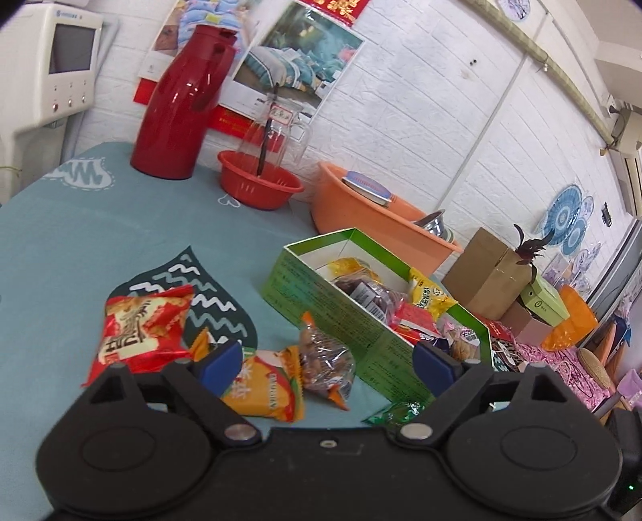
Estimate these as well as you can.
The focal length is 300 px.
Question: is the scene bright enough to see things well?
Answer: yes, it's brightly lit and most things are easy to make out.

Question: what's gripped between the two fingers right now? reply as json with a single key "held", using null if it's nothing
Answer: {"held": null}

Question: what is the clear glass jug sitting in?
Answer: a small red plastic basin

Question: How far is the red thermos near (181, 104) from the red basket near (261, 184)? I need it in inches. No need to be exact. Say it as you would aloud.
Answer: Eight inches.

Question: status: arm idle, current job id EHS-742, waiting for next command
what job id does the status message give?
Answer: the job id is EHS-742.

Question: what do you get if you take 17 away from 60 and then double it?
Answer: 86

